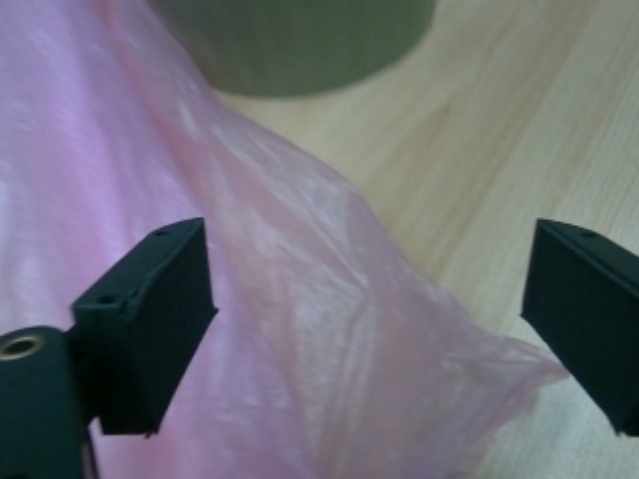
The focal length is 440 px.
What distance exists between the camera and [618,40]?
8.75 inches

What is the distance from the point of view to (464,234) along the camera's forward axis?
17.4 cm

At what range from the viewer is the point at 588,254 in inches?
3.20

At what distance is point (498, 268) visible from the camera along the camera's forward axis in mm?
164

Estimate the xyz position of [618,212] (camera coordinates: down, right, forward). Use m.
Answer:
(-0.011, 0.120, 0.169)

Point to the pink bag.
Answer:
[38, 188]

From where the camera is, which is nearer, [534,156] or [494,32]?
[534,156]

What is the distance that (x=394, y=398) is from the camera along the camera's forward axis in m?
0.128

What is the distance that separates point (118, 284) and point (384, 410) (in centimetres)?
8.6

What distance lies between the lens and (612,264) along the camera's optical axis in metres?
0.076

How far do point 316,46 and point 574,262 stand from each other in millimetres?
165

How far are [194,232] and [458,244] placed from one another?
115 mm

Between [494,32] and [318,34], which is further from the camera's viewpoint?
[494,32]

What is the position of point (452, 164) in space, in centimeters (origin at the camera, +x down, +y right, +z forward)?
(-3.4, 6.0, 19.4)

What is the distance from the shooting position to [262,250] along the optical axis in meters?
0.171

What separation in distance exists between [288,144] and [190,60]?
3.02 inches

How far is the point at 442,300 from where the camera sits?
0.520 feet

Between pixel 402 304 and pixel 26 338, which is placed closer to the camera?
pixel 26 338
